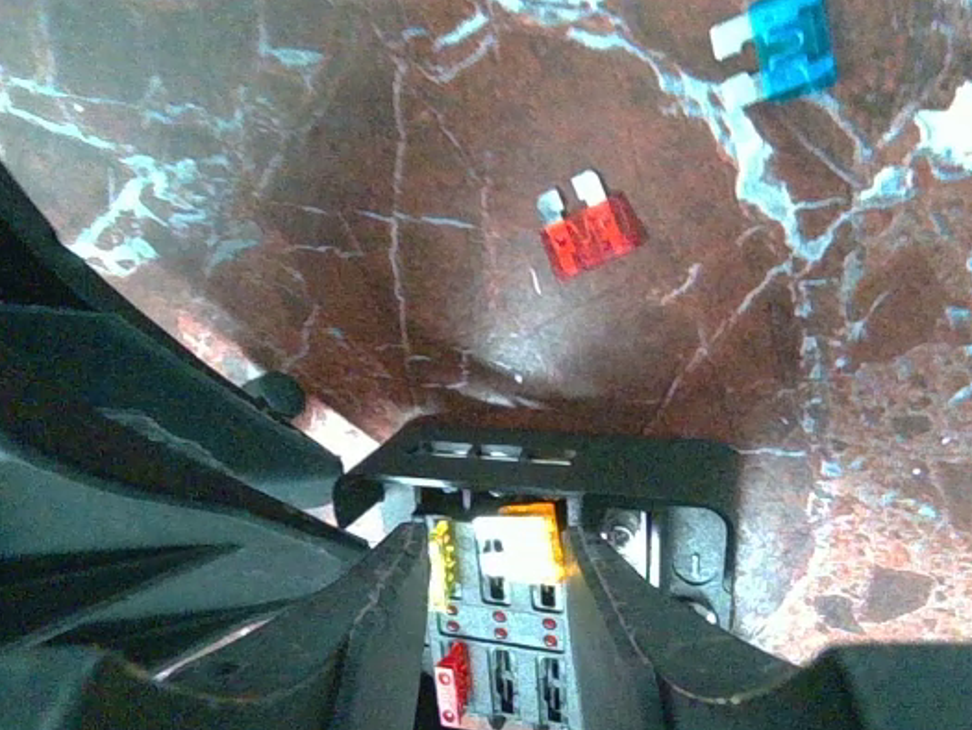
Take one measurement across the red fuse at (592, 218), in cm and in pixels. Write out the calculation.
Real size ≈ 1.9 cm
Endpoints: (542, 239), (626, 204)
Apparent size = √((626 - 542)² + (239 - 204)²) = 91 px
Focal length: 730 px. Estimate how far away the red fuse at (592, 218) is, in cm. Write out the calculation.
Depth = focal length × real size / apparent size = 730 × 1.9 / 91 = 15.2 cm
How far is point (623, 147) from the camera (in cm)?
14.7
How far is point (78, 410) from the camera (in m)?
0.11
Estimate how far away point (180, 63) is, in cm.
17.1
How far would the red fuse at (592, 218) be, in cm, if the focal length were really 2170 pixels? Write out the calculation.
Depth = focal length × real size / apparent size = 2170 × 1.9 / 91 = 45.3 cm
